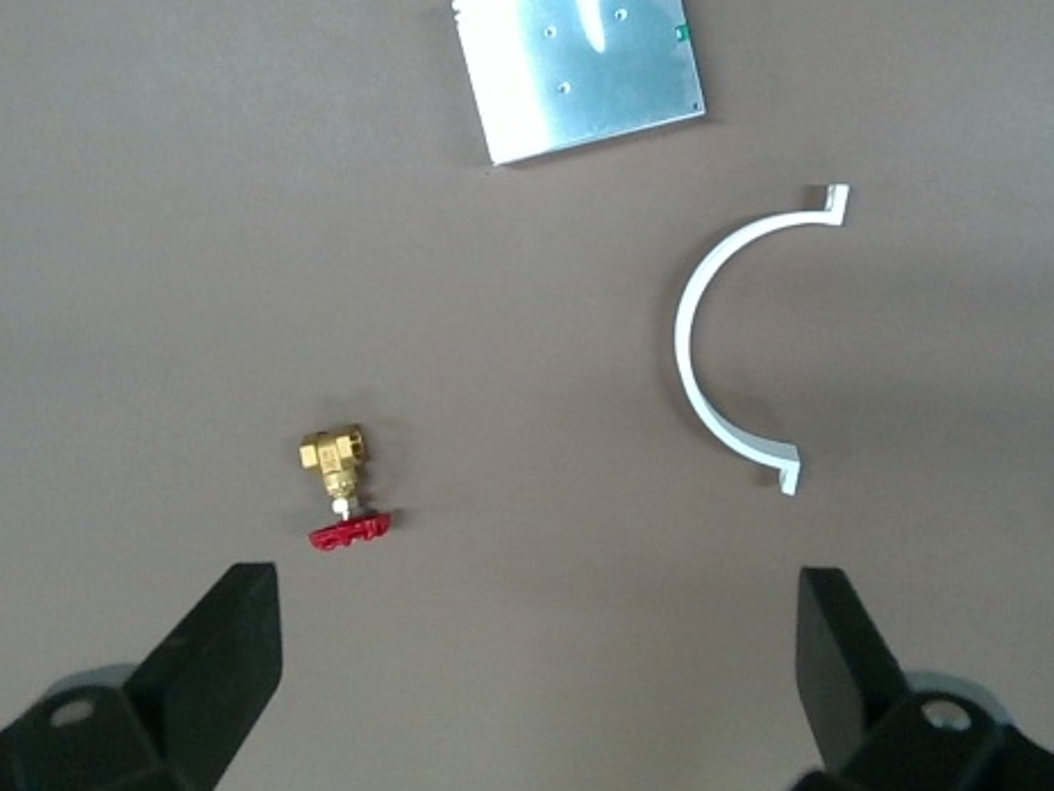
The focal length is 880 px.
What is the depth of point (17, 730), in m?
0.102
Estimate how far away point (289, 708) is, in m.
0.614
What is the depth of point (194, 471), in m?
0.591
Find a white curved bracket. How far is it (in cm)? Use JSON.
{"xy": [759, 448], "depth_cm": 56.6}
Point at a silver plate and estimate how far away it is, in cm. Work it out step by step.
Position in the image: (578, 55)
Endpoints: (473, 82), (690, 29)
Size in the image = sqrt((690 - 473)**2 + (82 - 29)**2) = 223 px
Physical size ~ 13.0 cm
Distance from the camera = focal length * physical size / size in the image = 880 * 13.0 / 223 = 51.3 cm
